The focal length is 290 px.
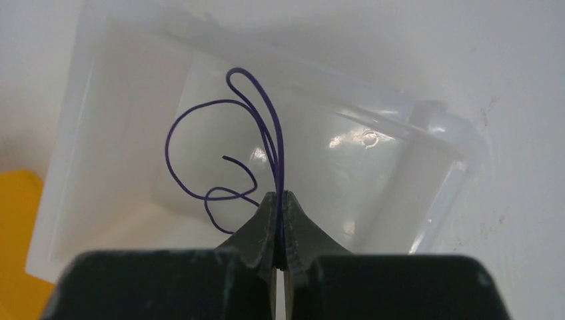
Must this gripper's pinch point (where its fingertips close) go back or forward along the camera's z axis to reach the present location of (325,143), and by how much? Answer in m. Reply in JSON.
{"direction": "forward", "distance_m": 0.035}

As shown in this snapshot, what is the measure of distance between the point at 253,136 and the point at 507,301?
0.666 ft

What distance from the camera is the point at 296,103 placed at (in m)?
0.183

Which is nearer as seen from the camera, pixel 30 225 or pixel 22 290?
pixel 22 290

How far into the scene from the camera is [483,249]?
0.186 metres

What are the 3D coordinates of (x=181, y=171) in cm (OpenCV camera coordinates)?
(-6.5, 0.9, 19.1)

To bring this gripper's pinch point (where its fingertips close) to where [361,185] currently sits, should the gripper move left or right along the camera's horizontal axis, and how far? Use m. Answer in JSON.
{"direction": "right", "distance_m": 0.055}

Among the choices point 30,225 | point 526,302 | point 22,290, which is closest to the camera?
point 22,290

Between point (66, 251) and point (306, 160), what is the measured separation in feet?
0.537

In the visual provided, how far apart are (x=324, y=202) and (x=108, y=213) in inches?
5.67

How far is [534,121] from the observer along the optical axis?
17.6 centimetres

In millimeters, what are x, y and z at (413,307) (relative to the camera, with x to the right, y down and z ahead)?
(13, 15, 28)

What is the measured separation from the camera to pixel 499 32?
0.564 feet

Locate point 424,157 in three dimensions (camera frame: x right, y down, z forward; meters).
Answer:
(0.093, -0.001, 0.182)

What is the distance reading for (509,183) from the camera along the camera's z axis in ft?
0.592

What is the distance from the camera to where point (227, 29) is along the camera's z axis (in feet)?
0.592

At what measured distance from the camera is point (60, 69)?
0.190 m

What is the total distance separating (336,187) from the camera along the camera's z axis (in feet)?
0.612

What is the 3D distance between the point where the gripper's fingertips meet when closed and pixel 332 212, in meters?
0.056

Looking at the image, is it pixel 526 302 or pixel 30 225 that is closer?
pixel 30 225

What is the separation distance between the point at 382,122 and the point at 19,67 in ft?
0.789

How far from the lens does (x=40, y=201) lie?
0.600 ft

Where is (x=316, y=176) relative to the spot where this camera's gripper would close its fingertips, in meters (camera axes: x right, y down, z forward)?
(0.026, -0.006, 0.037)

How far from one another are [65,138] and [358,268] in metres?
0.220

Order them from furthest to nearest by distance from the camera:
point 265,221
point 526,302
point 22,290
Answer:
point 526,302
point 22,290
point 265,221

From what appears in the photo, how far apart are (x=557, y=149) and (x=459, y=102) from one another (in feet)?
0.225
